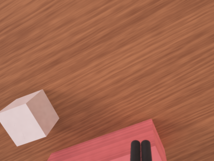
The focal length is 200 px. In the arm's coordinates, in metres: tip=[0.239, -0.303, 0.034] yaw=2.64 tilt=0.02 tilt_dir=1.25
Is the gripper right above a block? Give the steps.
Block: at (28, 118)
Going straight down, the gripper lands at: (139, 101)
Gap right in the image ≈ -0.093 m
Gap up in the image ≈ 0.001 m
Image right, in the arm's axes = (cos(yaw), sin(yaw)) = (cos(2.64), sin(2.64)) = (-0.877, 0.481)
Image up, in the arm's axes = (-sin(yaw), cos(yaw)) = (-0.481, -0.877)
Move = gap right × image right + gap up × image up = -0.093 × (-0.877, 0.481) + 0.001 × (-0.481, -0.877) = (0.081, -0.046) m
Target = tip + move = (0.239, -0.303) + (0.081, -0.046) = (0.320, -0.349) m
Length of the move = √(0.081² + (-0.046)²) = 0.093 m
Lined up (within 0.02 m)? 0.093 ≥ 0.02, so no
